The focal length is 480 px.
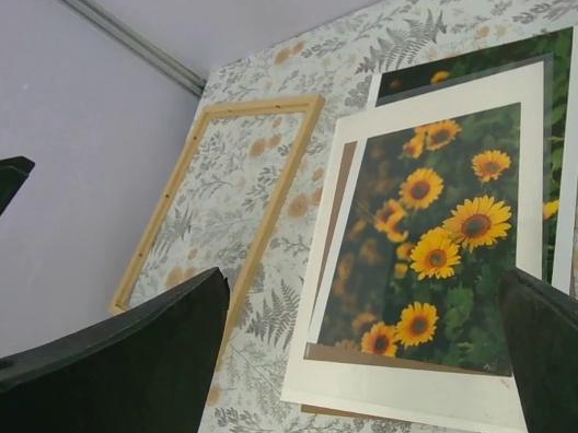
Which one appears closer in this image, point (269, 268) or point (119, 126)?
point (269, 268)

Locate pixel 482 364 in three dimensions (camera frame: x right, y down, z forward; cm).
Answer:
(18.2, 14.0, 42.3)

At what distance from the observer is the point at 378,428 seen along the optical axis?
18.66 inches

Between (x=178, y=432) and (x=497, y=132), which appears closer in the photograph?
(x=178, y=432)

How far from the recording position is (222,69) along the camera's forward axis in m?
1.051

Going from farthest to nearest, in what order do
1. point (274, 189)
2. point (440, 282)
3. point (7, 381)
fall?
1. point (274, 189)
2. point (440, 282)
3. point (7, 381)

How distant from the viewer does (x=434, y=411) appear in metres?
0.439

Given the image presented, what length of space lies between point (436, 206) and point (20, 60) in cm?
75.7

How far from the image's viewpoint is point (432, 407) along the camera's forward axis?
441 mm

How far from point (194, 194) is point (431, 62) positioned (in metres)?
0.494

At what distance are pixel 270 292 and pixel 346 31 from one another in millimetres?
458

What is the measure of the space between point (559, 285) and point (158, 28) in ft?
2.920

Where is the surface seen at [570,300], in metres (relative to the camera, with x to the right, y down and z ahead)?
(0.067, 0.020, 0.103)

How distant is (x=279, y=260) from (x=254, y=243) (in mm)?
62

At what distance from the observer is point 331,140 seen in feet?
2.330

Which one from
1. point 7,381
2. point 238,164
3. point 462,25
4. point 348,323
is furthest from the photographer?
point 238,164

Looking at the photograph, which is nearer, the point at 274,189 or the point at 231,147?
the point at 274,189

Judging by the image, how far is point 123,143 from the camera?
0.992 m

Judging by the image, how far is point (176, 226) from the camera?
90.7 cm

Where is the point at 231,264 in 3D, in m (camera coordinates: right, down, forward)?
(-0.086, 0.074, 0.752)

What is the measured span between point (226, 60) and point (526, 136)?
0.711 m

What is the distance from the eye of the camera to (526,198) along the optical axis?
457 mm

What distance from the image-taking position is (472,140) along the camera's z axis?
1.747ft
